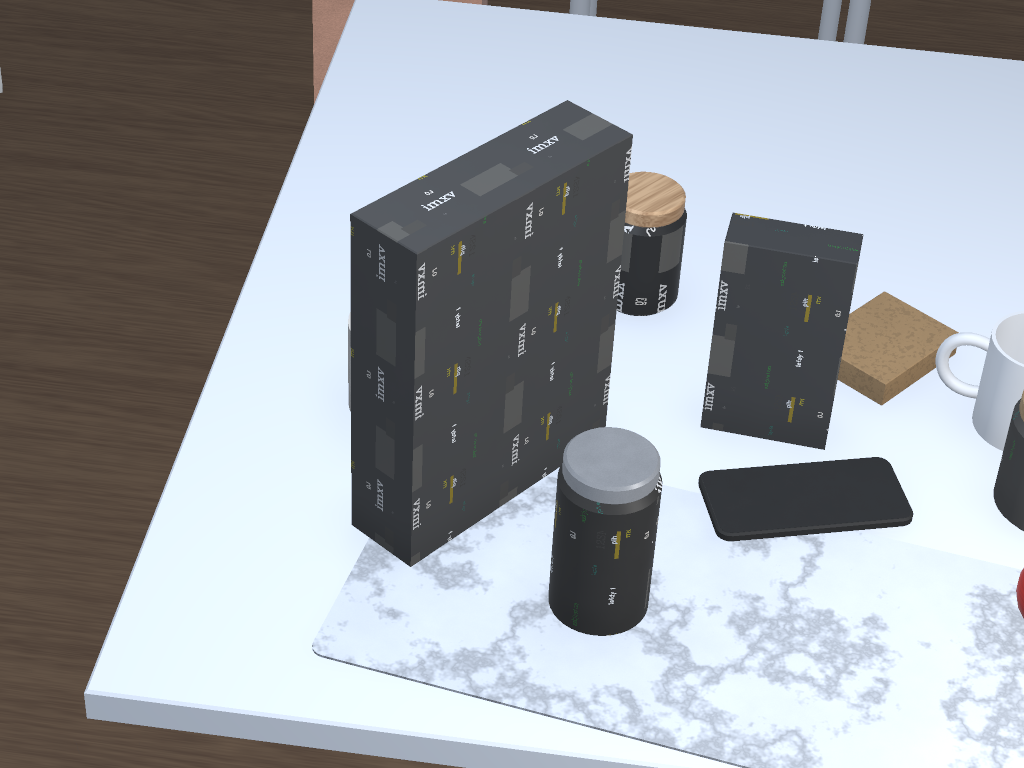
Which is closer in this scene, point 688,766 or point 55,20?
point 688,766

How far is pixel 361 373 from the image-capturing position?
1.429m

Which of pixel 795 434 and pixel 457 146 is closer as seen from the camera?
pixel 795 434

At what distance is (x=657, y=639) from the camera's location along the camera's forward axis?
1.450 m

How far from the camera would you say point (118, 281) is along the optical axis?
9.591 ft

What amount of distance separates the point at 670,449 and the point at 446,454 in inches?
8.76

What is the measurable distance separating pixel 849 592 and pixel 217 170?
6.044ft

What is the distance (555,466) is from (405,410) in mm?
201

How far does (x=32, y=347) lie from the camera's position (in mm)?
2802

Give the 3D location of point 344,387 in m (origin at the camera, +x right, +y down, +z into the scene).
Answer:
(-0.129, 0.003, 1.650)

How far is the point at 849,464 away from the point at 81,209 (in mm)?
1730

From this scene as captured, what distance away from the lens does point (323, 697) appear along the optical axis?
1399mm

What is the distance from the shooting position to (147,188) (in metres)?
3.102

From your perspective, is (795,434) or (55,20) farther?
(55,20)

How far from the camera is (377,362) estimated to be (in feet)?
4.624

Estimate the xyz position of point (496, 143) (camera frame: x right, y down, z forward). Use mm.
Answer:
(-10, -161, 1427)

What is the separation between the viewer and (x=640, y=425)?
64.17 inches
